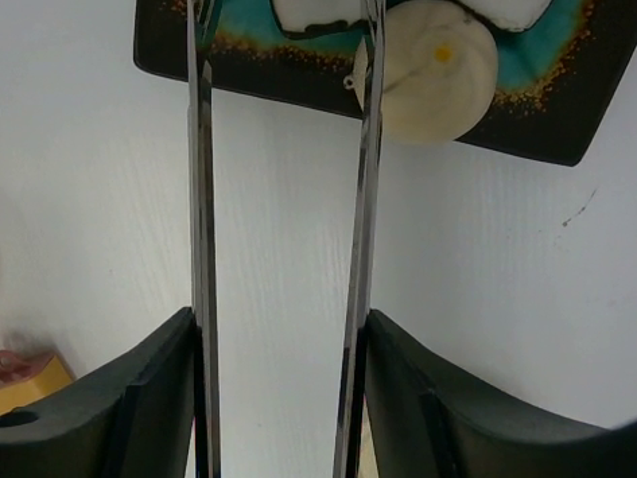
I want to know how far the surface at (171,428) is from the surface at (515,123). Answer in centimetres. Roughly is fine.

20 cm

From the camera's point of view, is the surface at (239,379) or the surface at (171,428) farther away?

the surface at (239,379)

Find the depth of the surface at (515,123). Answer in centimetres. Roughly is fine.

24 cm

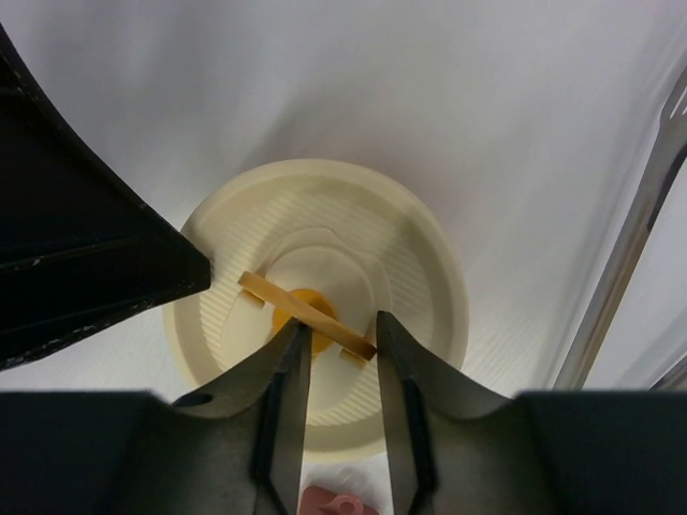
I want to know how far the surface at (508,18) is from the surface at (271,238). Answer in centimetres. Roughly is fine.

15 cm

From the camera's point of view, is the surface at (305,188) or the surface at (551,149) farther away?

the surface at (551,149)

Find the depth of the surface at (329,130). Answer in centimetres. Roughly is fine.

20 cm

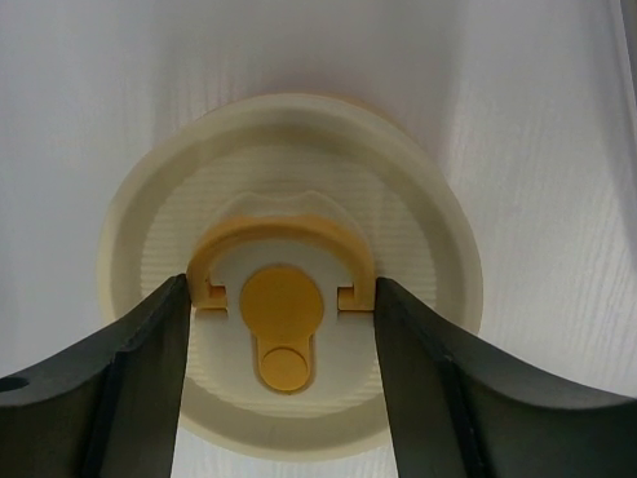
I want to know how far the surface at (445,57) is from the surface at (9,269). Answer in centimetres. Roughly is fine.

22 cm

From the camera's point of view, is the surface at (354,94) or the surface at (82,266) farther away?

the surface at (82,266)

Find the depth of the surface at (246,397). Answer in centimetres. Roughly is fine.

16 cm

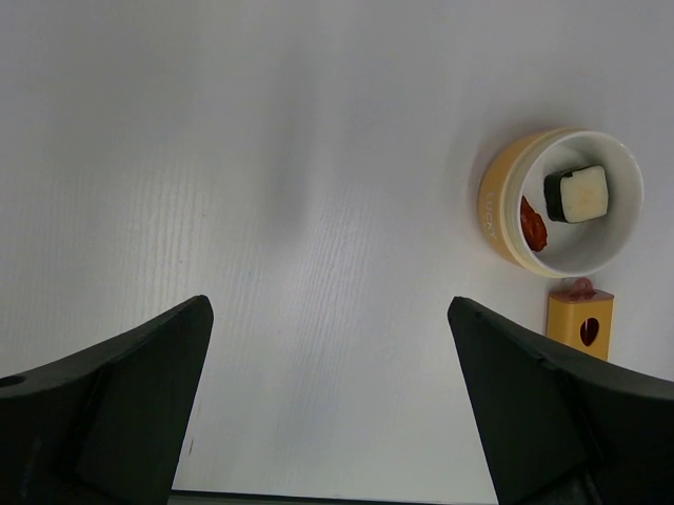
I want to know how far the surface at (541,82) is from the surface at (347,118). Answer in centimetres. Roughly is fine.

17 cm

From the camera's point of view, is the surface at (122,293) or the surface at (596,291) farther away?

the surface at (596,291)

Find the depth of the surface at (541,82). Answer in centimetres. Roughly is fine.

34 cm

